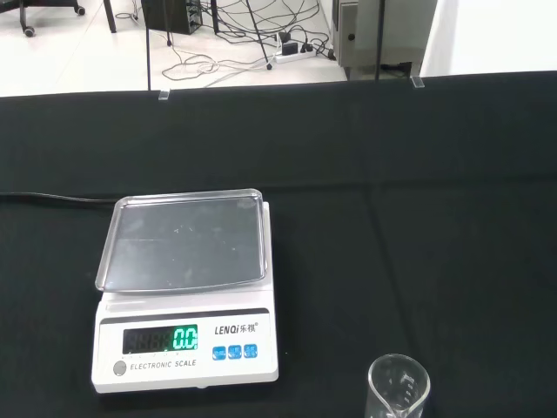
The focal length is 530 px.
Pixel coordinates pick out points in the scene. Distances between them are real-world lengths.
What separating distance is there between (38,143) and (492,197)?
732 mm

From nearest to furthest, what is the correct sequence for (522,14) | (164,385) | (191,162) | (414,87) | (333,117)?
(164,385)
(191,162)
(333,117)
(414,87)
(522,14)

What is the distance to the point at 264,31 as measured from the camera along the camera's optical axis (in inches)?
116.88

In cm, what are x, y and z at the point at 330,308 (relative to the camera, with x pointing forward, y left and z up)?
(62.6, -5.8, -11.7)

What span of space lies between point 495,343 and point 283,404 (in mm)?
243

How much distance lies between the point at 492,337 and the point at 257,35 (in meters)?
2.565

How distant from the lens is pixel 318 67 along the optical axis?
104.09 inches

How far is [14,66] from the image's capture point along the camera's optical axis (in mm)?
2701

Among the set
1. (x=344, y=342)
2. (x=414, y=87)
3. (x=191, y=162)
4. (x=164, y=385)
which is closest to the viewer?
(x=164, y=385)

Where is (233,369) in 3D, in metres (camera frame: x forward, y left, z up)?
(0.541, 0.048, -0.162)

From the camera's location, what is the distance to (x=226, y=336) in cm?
55.4

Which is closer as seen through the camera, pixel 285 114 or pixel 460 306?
pixel 460 306

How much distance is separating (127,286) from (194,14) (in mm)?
2729

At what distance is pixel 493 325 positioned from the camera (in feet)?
1.983

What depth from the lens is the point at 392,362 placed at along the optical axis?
49.1 cm

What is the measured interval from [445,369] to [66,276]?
1.520 feet

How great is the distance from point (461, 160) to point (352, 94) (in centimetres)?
26.8

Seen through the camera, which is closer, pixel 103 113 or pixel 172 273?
pixel 172 273

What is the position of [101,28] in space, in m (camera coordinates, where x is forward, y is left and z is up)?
(3.051, 1.021, 1.034)

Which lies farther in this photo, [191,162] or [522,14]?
[522,14]

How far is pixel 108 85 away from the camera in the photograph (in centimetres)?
252.9

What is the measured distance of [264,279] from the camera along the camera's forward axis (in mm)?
589

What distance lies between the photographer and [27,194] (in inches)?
31.44
